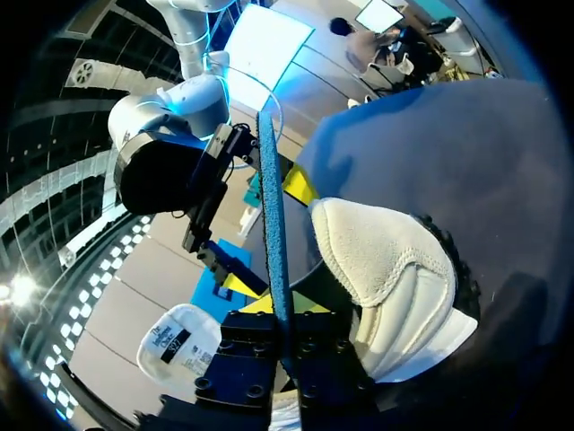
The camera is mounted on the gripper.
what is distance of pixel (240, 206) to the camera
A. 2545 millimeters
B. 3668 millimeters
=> A
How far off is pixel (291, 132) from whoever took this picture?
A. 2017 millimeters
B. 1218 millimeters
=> A
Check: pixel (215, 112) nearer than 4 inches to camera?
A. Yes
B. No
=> B
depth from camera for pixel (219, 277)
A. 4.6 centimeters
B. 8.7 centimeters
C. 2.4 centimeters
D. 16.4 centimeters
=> D
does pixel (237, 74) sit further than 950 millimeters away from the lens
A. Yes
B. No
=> A
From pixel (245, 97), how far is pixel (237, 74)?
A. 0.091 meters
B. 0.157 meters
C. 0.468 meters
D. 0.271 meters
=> D
